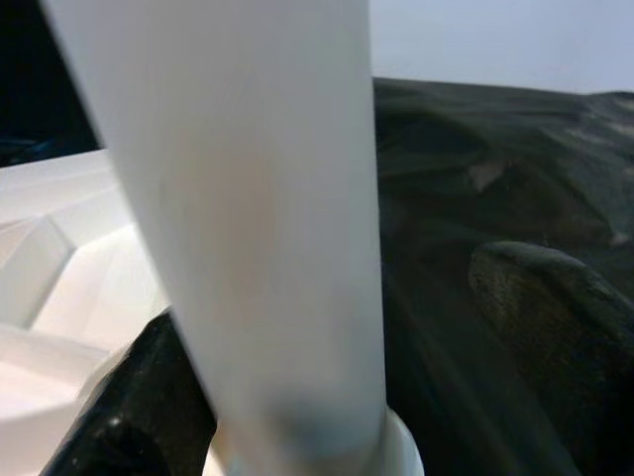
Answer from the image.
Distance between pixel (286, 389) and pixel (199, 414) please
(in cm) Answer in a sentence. Pixel (286, 389) and pixel (199, 414) sit about 1.7 centimetres from each other.
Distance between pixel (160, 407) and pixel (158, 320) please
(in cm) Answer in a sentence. Pixel (160, 407) and pixel (158, 320) sit about 1.4 centimetres from each other.
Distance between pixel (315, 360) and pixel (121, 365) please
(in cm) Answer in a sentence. Pixel (315, 360) and pixel (121, 365) sit about 3.1 centimetres from each other.
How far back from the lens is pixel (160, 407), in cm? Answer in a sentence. In camera coordinates, pixel (160, 407) has a depth of 6.3 centimetres.
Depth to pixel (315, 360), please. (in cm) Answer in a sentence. The estimated depth of pixel (315, 360) from the camera is 6.5 centimetres.
